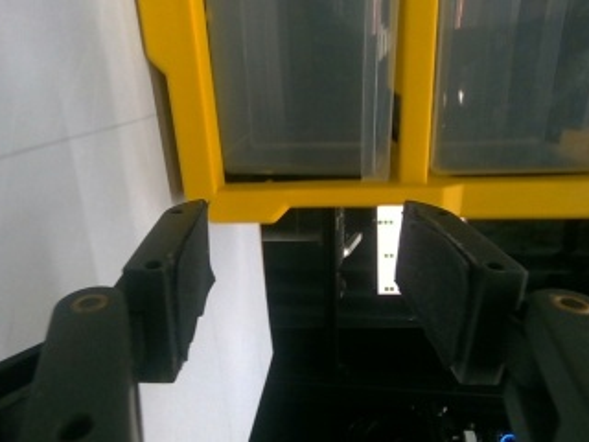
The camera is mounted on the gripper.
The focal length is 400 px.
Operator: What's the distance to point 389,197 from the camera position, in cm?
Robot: 17.8 cm
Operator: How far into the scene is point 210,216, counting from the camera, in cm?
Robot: 18.8 cm
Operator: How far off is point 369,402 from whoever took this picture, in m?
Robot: 1.239 m
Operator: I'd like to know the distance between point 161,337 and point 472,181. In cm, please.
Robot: 15.1 cm
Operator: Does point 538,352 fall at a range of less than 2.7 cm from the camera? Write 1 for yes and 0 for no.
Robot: 0
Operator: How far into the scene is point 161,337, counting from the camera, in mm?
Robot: 73 mm
